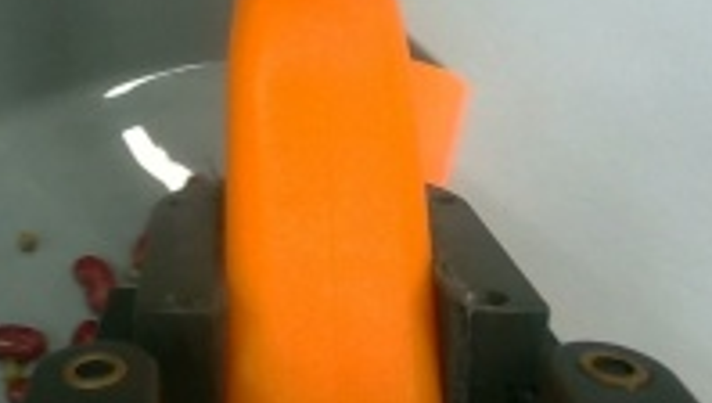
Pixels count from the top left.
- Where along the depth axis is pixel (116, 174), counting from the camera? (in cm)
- 20.4 cm
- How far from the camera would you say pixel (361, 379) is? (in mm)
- 79 mm
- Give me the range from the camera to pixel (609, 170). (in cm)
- 20.7 cm
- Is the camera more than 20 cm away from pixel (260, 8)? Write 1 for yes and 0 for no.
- 0
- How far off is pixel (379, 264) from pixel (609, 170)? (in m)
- 0.136 m
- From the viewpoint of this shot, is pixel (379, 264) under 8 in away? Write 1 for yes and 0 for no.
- 1
